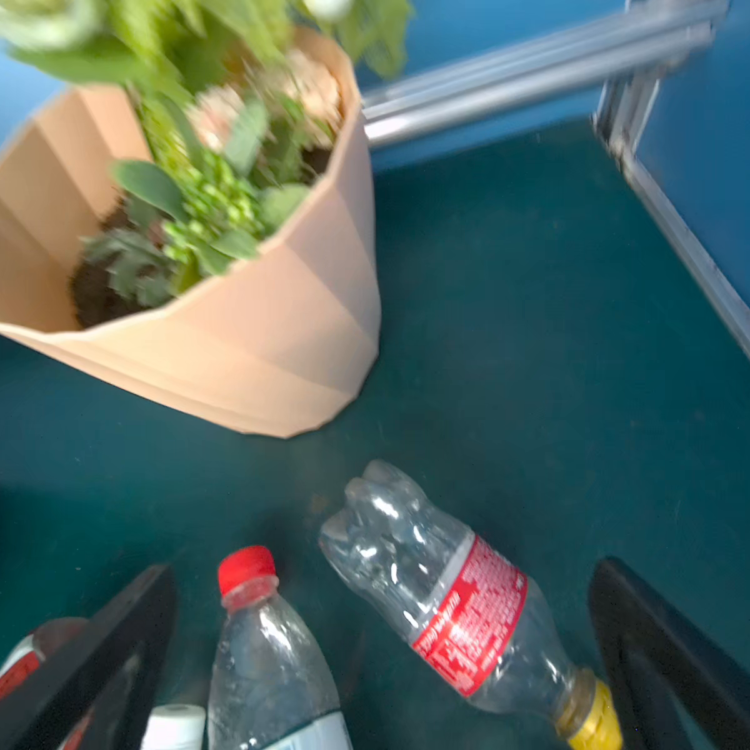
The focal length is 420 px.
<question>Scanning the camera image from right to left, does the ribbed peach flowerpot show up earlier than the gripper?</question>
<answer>no</answer>
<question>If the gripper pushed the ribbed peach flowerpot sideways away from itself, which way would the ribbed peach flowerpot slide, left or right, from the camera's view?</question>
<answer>left</answer>
